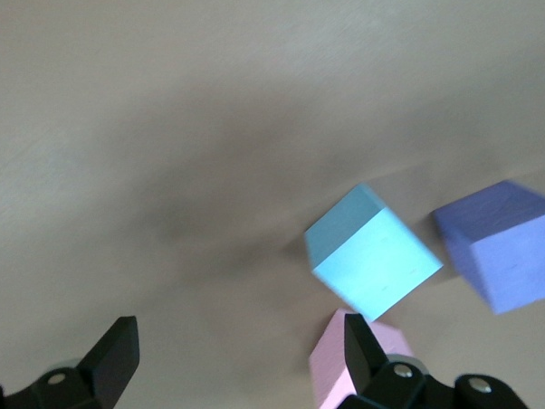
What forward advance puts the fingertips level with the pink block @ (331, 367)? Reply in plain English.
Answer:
I'd say 9.7 centimeters.
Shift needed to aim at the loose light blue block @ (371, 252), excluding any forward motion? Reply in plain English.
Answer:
You'd go 8.0 centimeters to the right and 1.4 centimeters up.
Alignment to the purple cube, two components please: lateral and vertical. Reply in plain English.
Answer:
The offset is 16.1 centimeters to the right and 2.0 centimeters up.
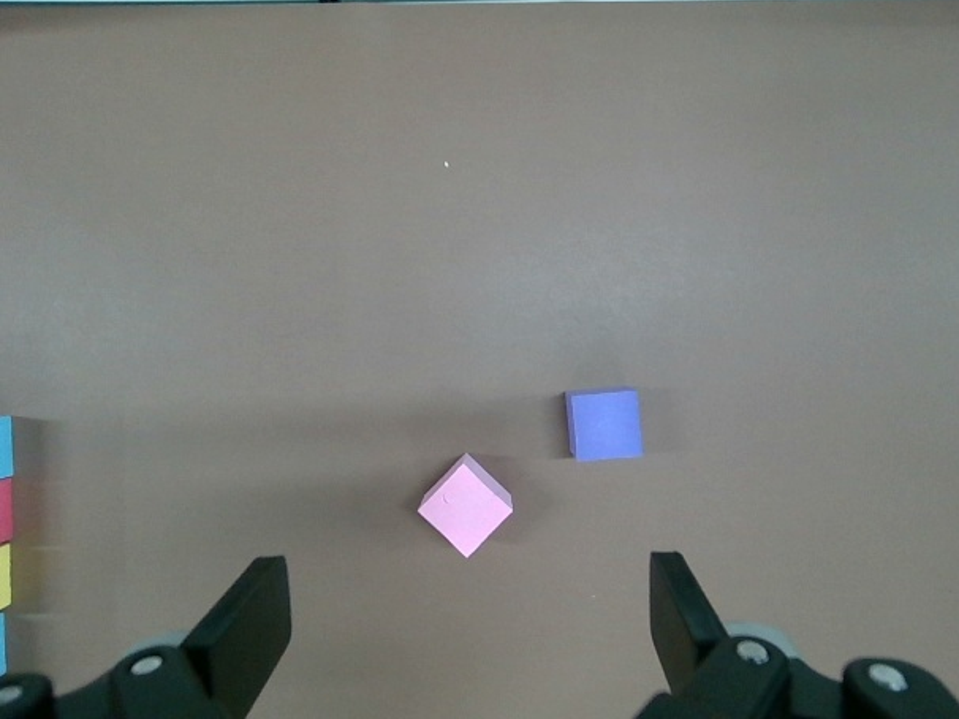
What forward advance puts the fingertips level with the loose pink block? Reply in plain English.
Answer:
I'd say 37.0 centimeters.
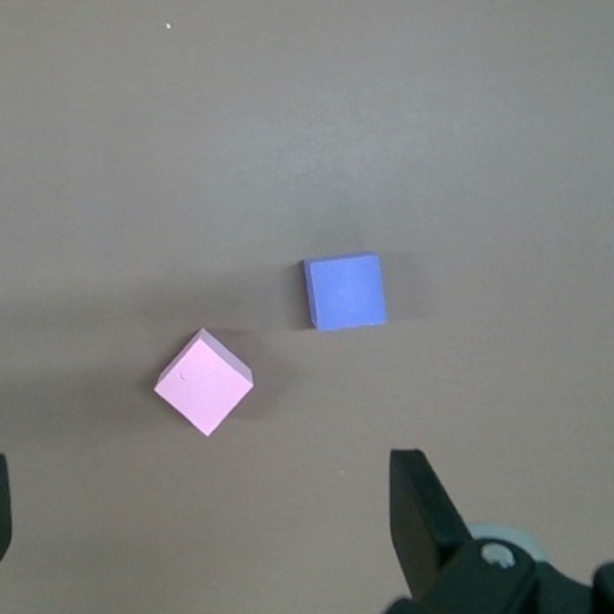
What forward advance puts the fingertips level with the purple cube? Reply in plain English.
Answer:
I'd say 38.1 centimeters.
